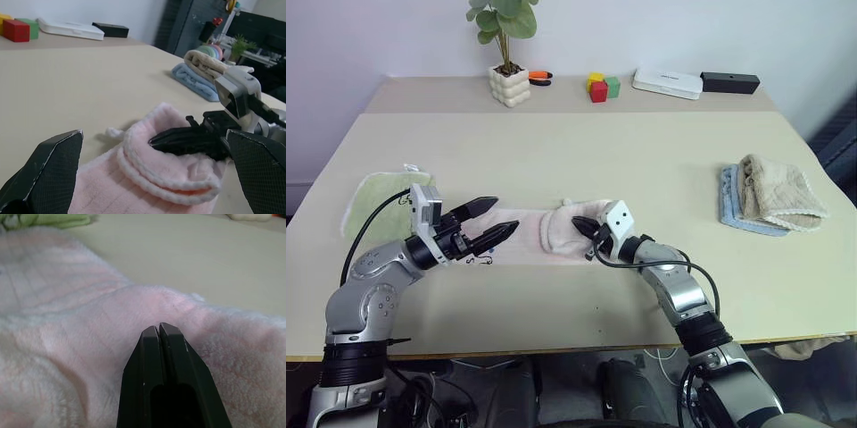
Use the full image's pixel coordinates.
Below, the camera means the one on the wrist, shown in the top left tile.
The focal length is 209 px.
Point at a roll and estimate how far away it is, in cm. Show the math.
Position in the image: (168, 173)
Edge pixels: (82, 165), (216, 201)
Apparent size = √((216 − 82)² + (201 − 165)²) = 139 px
True size ≈ 13.6 cm
Depth = focal length × true size / apparent size = 209 × 13.6 / 139 = 20.4 cm
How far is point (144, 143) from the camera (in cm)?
23.6
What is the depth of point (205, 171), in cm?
21.5
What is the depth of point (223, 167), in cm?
24.8
